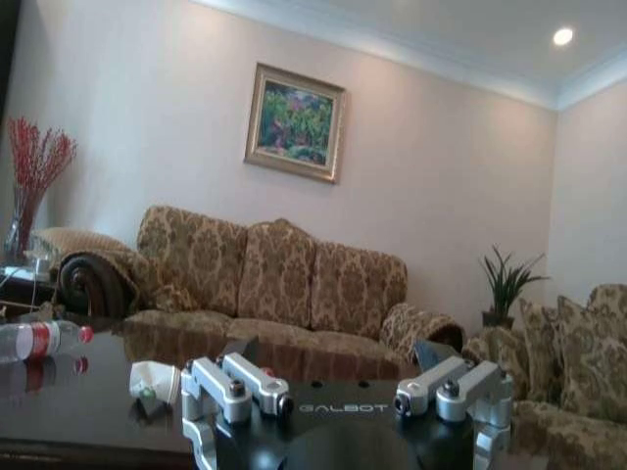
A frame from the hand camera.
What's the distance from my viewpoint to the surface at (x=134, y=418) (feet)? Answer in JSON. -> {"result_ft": 2.0}
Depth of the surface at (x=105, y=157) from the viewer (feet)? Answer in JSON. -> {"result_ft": 8.3}
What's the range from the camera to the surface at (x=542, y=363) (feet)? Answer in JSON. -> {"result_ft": 5.2}
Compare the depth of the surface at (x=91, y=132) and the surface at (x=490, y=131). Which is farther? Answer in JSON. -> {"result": "surface at (x=490, y=131)"}
